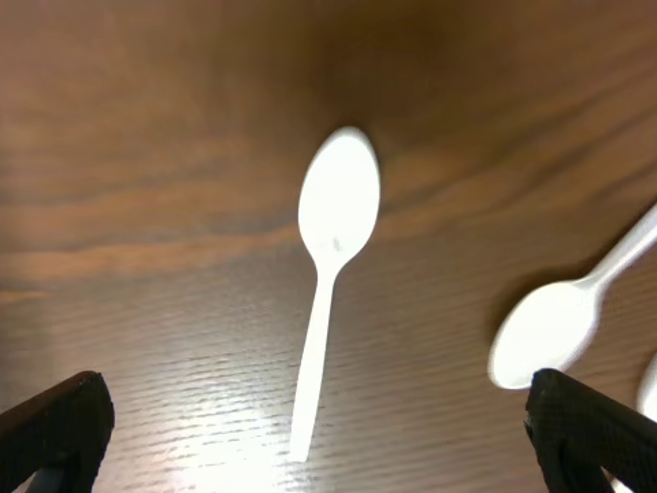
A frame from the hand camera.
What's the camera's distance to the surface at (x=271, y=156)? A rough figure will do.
22cm, roughly.
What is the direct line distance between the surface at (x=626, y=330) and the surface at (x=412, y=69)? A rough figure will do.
That's roughly 17cm.
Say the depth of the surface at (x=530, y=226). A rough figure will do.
It's roughly 23cm from the lens.
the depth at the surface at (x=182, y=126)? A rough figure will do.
Approximately 22cm.
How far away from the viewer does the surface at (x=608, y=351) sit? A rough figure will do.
About 23cm from the camera.
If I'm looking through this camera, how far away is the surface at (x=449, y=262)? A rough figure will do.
It's 23cm away.
